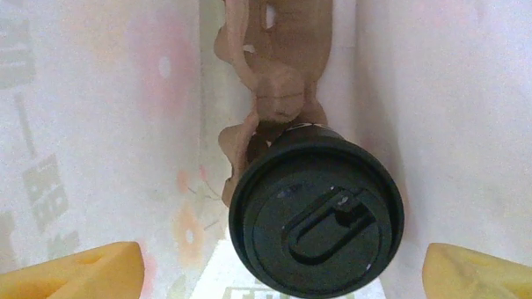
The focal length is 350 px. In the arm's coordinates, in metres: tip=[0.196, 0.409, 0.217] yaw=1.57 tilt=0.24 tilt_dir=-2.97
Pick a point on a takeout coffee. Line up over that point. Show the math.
Takeout coffee: at (317, 207)
Going straight down, the gripper lands at: (290, 180)
Error right in the picture ≈ 0.012 m
Error up in the picture ≈ -0.013 m
Picture right, in the arm's axes = (cos(yaw), sin(yaw)) = (cos(1.57), sin(1.57)) = (0.001, 1.000)
Picture up, in the arm's axes = (-sin(yaw), cos(yaw)) = (-1.000, 0.001)
Move = error right × picture right + error up × picture up = 0.012 × (0.001, 1.000) + (-0.013) × (-1.000, 0.001) = (0.013, 0.012) m
Target = tip + move = (0.196, 0.409) + (0.013, 0.012) = (0.209, 0.421) m
Length of the move = √(0.013² + 0.012²) = 0.018 m
Lined up before moving (within 0.02 m)? 0.018 < 0.02, so yes
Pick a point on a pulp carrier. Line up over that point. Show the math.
Pulp carrier: at (281, 40)
Going straight down, the gripper lands at: (290, 180)
Error right in the picture ≈ -0.010 m
Error up in the picture ≈ 0.066 m
Picture right, in the arm's axes = (cos(yaw), sin(yaw)) = (cos(1.57), sin(1.57)) = (0.001, 1.000)
Picture up, in the arm's axes = (-sin(yaw), cos(yaw)) = (-1.000, 0.001)
Move = error right × picture right + error up × picture up = -0.010 × (0.001, 1.000) + 0.066 × (-1.000, 0.001) = (-0.066, -0.010) m
Target = tip + move = (0.196, 0.409) + (-0.066, -0.010) = (0.130, 0.399) m
Length of the move = √((-0.066)² + (-0.010)²) = 0.067 m
Lined up before moving (within 0.02 m)? 0.067 ≥ 0.02, so no
